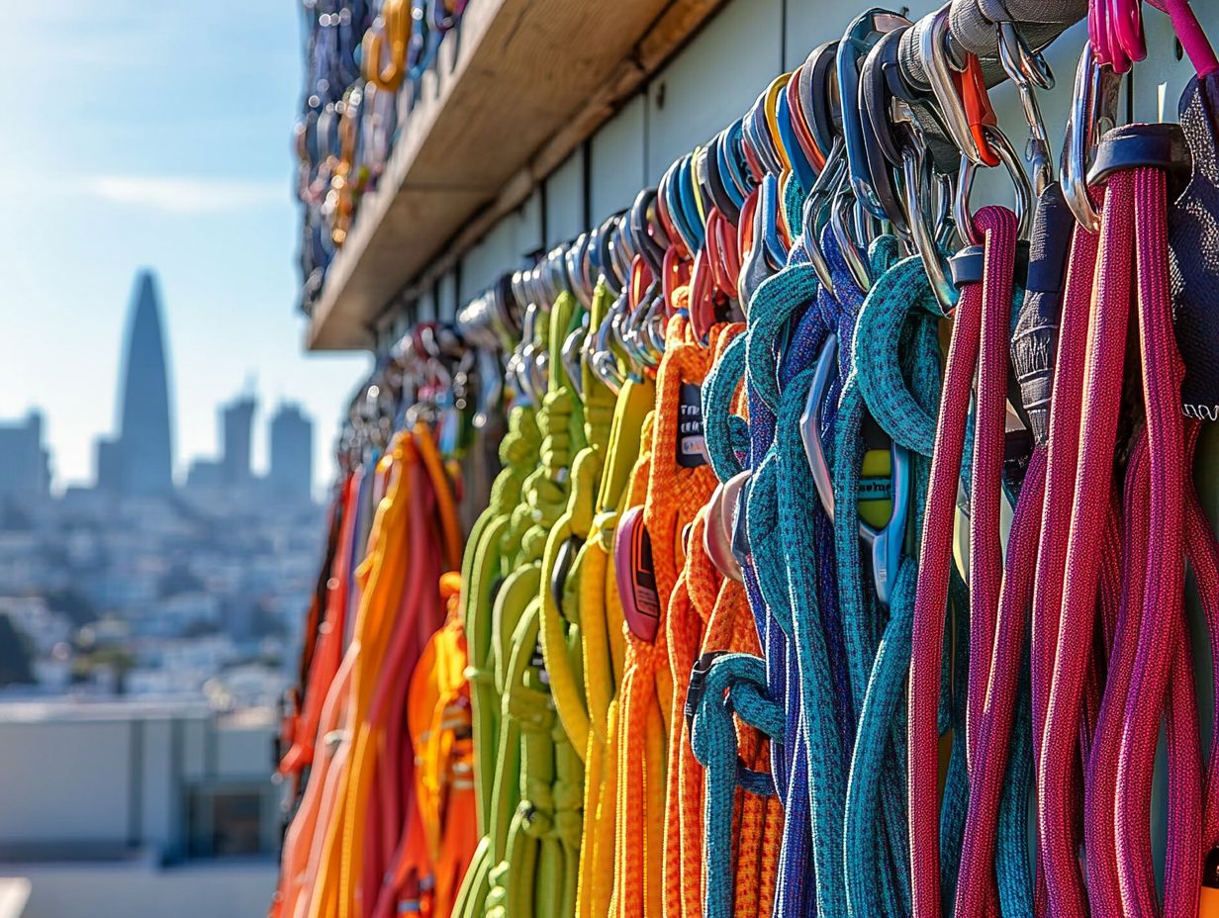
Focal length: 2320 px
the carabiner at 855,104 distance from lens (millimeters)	1194
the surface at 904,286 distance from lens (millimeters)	1143
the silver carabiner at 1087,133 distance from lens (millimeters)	1044
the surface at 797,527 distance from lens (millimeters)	1179
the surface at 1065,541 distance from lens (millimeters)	1032
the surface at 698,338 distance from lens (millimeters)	1411
